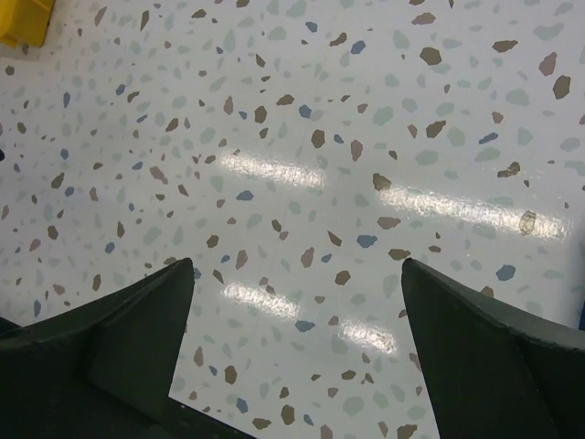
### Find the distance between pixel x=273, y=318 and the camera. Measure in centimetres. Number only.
36.1

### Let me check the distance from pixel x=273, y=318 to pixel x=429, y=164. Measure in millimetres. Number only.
211

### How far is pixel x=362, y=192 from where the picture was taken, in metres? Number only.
0.344

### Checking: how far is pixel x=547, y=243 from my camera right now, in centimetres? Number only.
29.6

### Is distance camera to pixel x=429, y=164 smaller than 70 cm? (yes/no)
yes

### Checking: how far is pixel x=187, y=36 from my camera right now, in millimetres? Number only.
418

